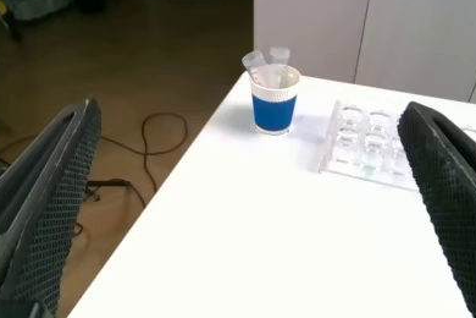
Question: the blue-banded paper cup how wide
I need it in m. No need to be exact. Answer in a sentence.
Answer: I'd put it at 0.06 metres.

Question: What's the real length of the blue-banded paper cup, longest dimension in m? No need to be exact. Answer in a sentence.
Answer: It comes to about 0.11 metres.

